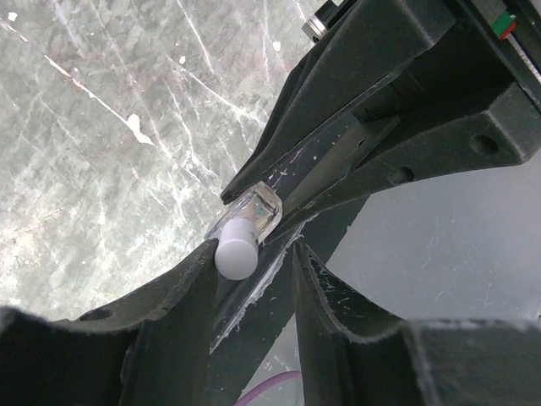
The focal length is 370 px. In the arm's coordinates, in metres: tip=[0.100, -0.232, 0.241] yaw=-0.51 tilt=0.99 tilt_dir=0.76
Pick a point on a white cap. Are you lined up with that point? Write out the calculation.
White cap: at (237, 251)
Where the gripper would land if lowered straight down: (169, 229)
Gap right in the image ~ -0.015 m (measured parallel to the ground, though from here the point appears right of the landing spot)
Gap up in the image ~ 0.000 m
Image right, in the arm's axes = (cos(yaw), sin(yaw)) = (cos(-0.51), sin(-0.51)) = (0.873, -0.488)
Image up, in the arm's axes = (-sin(yaw), cos(yaw)) = (0.488, 0.873)
Move = gap right * image right + gap up * image up = -0.015 * (0.873, -0.488) + 0.000 * (0.488, 0.873) = (-0.013, 0.007) m
Goal = tip + move = (0.100, -0.232) + (-0.013, 0.007) = (0.087, -0.225) m
Distance to move = sqrt((-0.013)**2 + 0.007**2) = 0.015 m
Lined up (within 0.02 m)? 0.015 < 0.02, so yes
